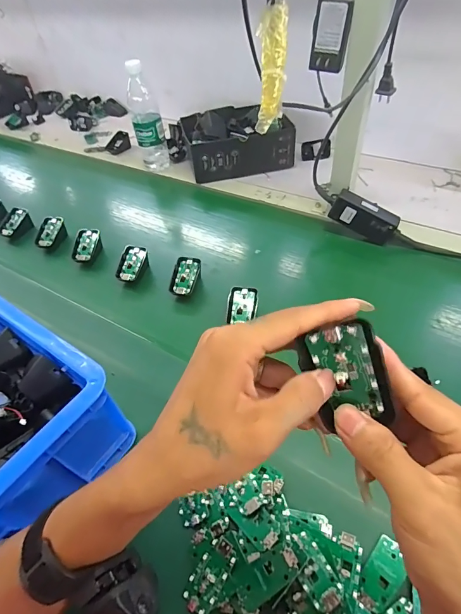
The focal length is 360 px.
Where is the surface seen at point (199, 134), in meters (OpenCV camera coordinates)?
(-0.072, -0.398, 0.826)

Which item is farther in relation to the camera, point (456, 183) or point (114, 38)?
point (114, 38)

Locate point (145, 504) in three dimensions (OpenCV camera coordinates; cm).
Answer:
(-4.7, 10.9, 19.7)

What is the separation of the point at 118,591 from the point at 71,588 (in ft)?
0.132

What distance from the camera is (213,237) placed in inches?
27.87

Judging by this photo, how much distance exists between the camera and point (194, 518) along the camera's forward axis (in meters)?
0.383

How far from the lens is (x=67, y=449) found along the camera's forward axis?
0.342 metres

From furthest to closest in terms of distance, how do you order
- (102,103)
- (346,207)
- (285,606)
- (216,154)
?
1. (102,103)
2. (216,154)
3. (346,207)
4. (285,606)

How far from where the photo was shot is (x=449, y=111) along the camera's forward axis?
789 mm

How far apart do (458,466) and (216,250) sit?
0.554 m

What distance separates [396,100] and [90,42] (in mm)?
943

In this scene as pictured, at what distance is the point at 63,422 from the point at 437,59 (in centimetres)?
96.8

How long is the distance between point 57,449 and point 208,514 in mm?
172

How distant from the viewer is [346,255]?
2.281 feet

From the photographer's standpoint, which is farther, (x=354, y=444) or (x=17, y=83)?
(x=17, y=83)

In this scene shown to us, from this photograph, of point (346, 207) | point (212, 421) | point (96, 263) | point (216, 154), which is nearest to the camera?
point (212, 421)

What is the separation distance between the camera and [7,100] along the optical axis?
1312mm

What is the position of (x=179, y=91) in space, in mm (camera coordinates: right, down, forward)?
(-147, -623, 1035)

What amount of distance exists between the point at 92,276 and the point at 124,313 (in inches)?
4.94

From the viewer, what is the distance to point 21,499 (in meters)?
0.327

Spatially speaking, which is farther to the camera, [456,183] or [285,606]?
[456,183]

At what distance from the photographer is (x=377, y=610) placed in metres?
0.322

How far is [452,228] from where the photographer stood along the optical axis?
2.158 feet
